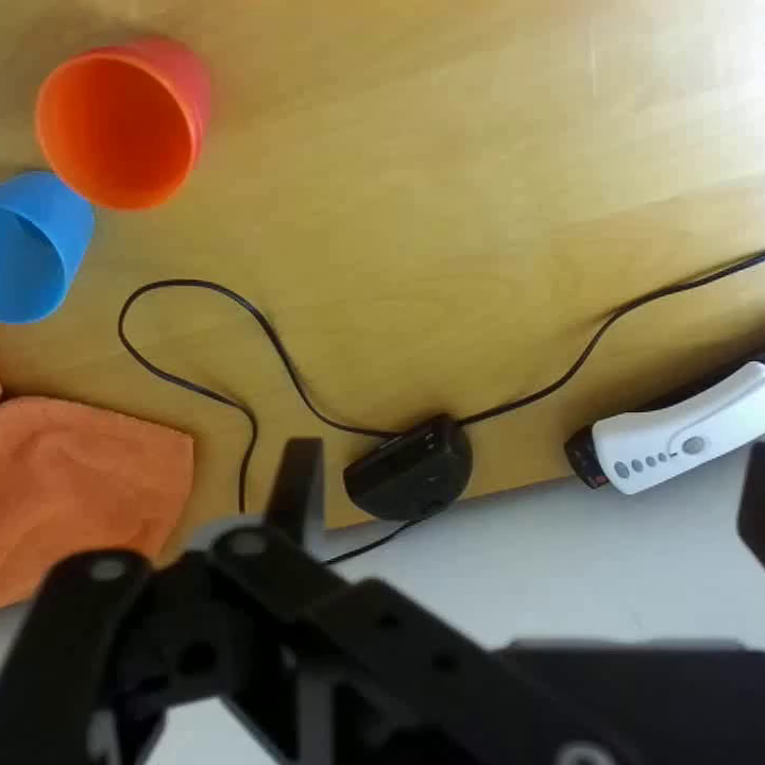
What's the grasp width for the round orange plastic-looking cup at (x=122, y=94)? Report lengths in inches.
The physical width of the round orange plastic-looking cup at (x=122, y=94) comes out to 3.1in.
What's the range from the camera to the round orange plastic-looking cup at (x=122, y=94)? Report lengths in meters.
The distance from the camera to the round orange plastic-looking cup at (x=122, y=94) is 0.450m.
